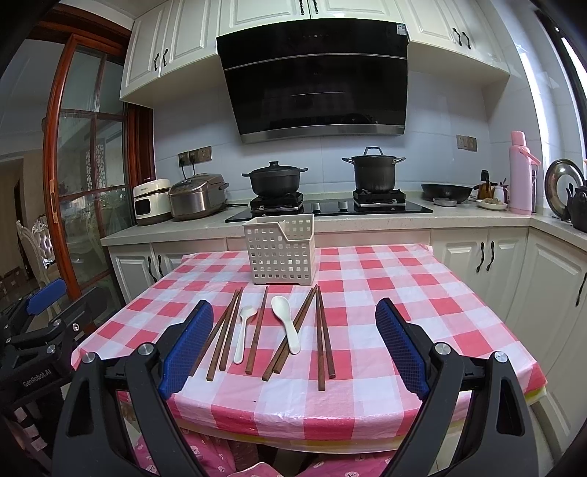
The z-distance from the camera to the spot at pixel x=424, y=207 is 841 mm.
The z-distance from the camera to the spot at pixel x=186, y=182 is 994 mm.
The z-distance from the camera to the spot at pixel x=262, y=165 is 1268 mm.
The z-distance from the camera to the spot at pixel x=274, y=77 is 875 mm.
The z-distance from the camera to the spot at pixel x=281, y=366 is 275 mm.
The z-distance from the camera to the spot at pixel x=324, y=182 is 1256 mm.
